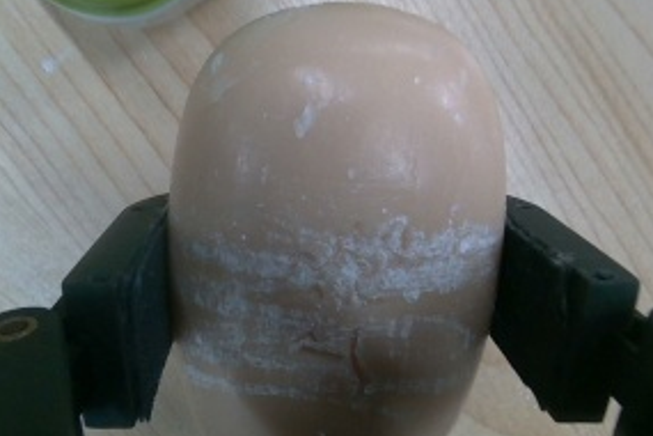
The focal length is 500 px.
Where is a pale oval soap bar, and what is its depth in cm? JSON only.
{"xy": [337, 198], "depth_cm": 6.7}
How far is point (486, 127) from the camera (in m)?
0.071
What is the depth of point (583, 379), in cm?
7.0
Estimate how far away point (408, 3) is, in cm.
13.0
